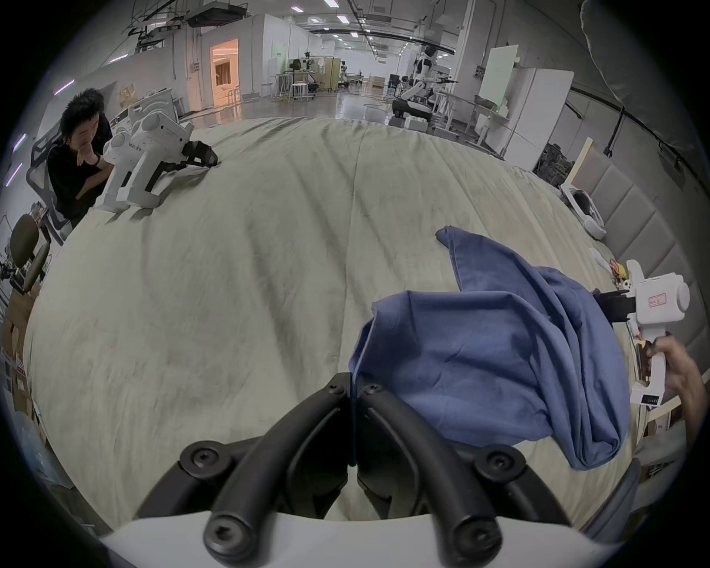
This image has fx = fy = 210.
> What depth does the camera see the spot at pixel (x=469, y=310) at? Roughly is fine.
7 in
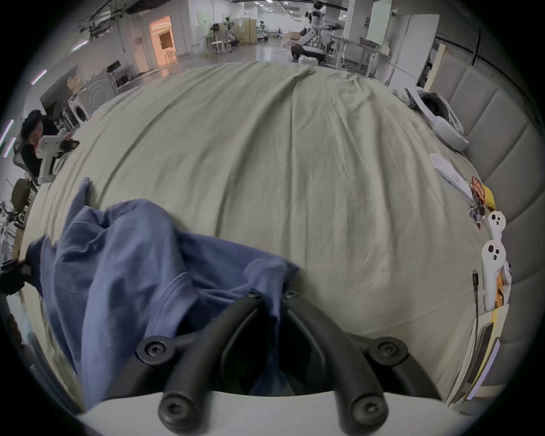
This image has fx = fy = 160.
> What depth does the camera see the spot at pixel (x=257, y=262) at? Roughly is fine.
4 in
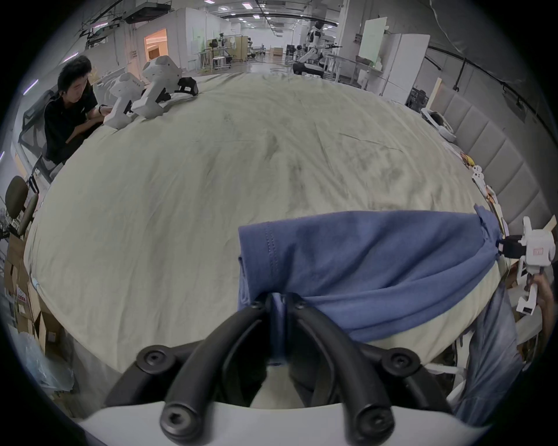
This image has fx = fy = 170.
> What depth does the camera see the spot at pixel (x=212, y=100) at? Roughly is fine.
13 in
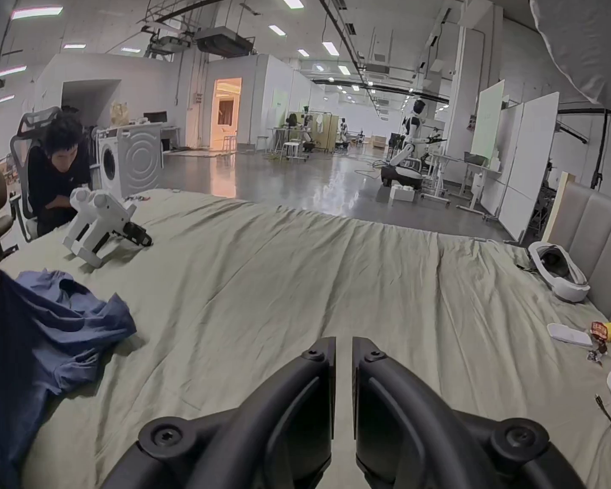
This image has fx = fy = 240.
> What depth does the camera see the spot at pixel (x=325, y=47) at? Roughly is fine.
214 in
